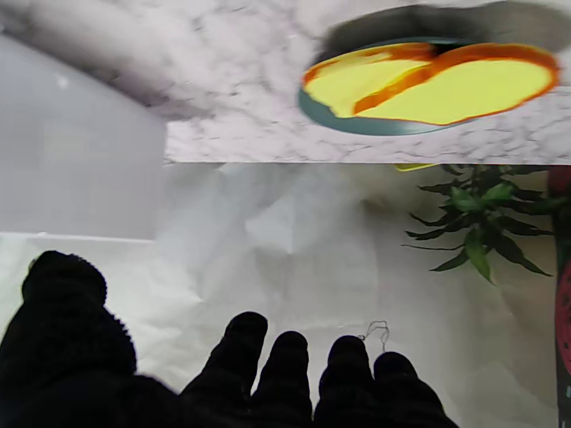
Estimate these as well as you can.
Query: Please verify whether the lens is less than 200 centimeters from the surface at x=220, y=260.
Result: yep
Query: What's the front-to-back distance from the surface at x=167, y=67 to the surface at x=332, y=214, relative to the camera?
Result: 59.3 centimeters
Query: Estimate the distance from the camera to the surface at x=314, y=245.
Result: 89.9 centimeters
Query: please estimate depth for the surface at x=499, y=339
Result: 70.9 centimeters
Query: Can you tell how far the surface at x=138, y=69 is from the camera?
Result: 31.4 centimeters
